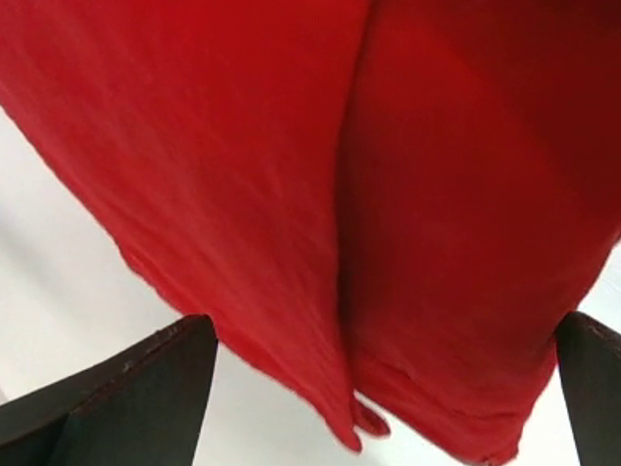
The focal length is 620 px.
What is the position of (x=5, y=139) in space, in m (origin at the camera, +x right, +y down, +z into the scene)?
(-0.243, -0.074, 0.524)

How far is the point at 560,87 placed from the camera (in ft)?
0.275

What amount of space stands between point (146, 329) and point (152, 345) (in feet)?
1.138

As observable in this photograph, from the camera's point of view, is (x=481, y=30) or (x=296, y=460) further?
(x=296, y=460)

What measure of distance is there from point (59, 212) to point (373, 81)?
445mm

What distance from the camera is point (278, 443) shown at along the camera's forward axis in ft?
1.382

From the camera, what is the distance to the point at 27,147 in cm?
52.1

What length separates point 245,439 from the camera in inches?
16.64

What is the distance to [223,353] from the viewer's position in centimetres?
44.7

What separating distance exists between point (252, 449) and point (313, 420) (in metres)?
0.045

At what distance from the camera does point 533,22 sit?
0.269 feet

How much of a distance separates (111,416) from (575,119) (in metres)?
0.083

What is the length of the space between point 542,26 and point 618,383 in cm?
6.3

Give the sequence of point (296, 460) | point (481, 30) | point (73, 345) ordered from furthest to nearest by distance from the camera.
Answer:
point (73, 345) → point (296, 460) → point (481, 30)

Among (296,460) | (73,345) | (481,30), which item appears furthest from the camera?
(73,345)

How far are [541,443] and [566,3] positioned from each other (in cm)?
40.1

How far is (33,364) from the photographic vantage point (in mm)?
449

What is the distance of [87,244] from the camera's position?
485mm

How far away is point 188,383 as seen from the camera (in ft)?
0.436

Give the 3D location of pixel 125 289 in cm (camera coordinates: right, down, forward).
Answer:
(-13.5, 4.2, 46.9)

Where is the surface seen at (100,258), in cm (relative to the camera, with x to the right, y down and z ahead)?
(-15.6, 1.9, 48.0)
